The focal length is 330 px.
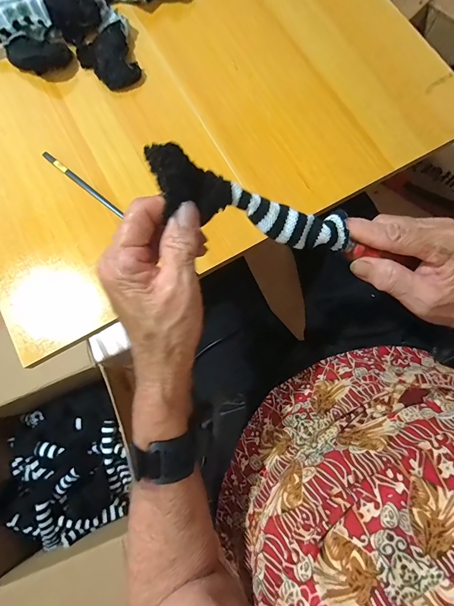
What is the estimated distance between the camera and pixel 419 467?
0.215 m

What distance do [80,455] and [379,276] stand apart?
0.571 metres

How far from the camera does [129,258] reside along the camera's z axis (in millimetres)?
199

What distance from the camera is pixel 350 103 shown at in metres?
0.394

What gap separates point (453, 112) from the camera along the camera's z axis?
1.277ft

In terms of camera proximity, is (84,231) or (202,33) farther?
(202,33)

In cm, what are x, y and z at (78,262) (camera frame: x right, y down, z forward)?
(-16.6, -4.5, 36.7)

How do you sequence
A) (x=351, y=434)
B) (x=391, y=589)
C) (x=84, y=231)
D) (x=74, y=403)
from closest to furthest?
(x=391, y=589), (x=351, y=434), (x=84, y=231), (x=74, y=403)

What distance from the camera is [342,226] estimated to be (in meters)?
0.246

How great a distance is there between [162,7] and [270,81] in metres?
0.181

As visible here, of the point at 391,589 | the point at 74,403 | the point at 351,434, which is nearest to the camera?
the point at 391,589

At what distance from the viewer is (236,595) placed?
257 mm

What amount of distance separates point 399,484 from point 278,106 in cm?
40.3

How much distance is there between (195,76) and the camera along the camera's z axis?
16.20 inches

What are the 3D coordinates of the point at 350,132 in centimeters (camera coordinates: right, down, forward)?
(14.5, -20.1, 38.8)

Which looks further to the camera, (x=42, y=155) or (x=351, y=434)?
(x=42, y=155)

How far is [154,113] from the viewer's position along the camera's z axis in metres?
0.405

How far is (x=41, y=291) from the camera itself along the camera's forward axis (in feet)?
1.169

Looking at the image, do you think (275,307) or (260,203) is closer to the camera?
(260,203)

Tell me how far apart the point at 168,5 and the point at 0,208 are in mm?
340

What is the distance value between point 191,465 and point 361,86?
454 millimetres

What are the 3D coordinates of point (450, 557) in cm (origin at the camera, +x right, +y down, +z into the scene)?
(11.9, 13.6, 17.5)

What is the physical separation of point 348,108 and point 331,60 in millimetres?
73
